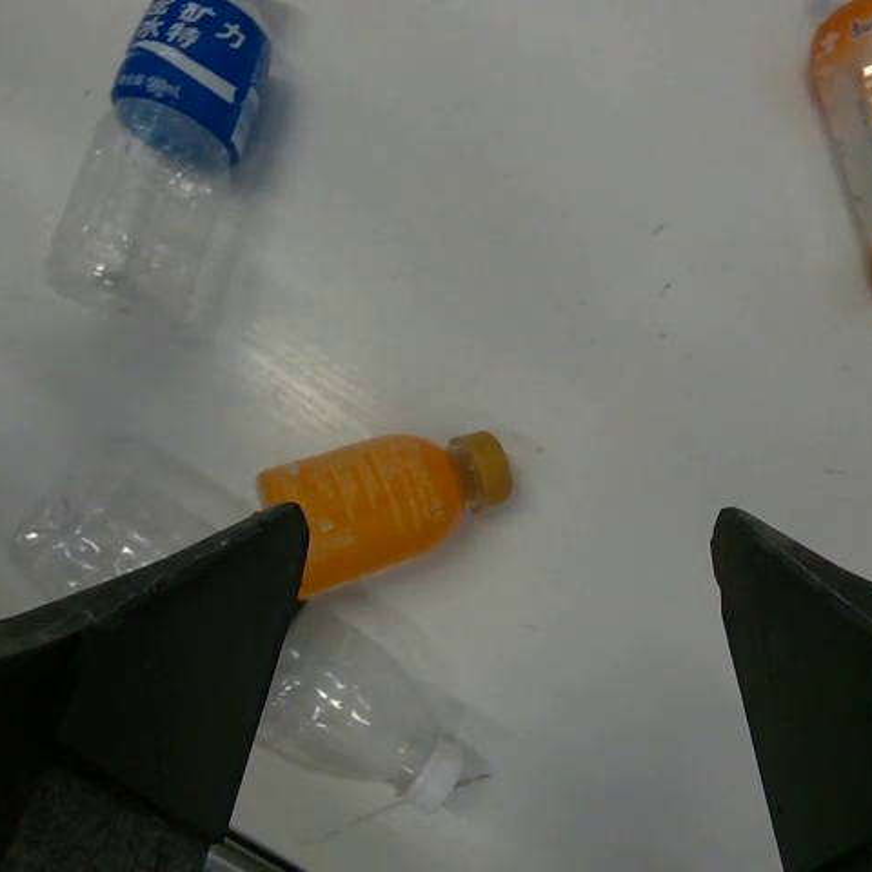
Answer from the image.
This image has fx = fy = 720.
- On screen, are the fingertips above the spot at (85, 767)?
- Yes.
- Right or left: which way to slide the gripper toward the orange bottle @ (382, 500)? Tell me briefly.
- My answer: left.
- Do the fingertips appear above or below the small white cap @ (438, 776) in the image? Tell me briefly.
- The fingertips appear above the small white cap @ (438, 776) in the image.
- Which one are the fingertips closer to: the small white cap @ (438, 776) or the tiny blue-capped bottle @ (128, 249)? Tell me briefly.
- closer: the small white cap
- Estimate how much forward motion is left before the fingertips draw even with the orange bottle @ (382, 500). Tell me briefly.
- Estimated 4.0 inches.
